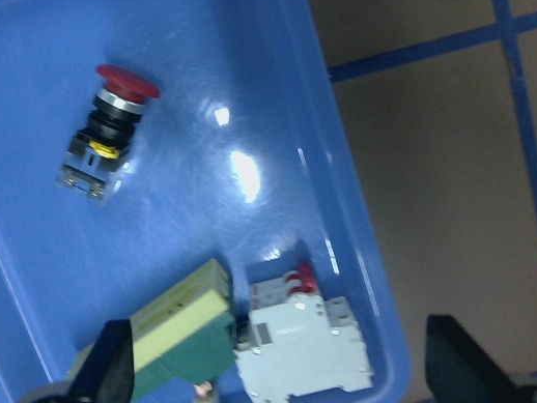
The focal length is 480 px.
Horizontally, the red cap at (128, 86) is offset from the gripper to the left.
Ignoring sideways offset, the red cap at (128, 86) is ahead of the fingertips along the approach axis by 4.5in.
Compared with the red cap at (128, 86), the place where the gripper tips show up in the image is lower.
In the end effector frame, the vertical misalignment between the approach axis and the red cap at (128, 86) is 3.3in up.
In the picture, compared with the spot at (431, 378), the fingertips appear higher.
